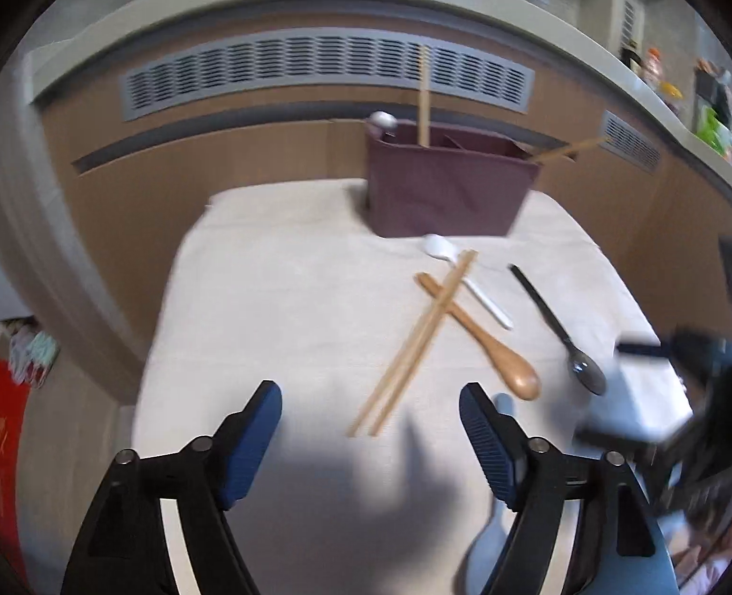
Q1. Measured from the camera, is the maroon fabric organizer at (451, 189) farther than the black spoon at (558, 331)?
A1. Yes

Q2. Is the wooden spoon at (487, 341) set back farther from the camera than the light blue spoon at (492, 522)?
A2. Yes

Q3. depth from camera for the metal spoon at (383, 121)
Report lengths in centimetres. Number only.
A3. 25.3

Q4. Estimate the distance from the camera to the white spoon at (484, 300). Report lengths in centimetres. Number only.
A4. 24.9

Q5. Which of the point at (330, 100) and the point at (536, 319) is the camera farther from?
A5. point at (330, 100)

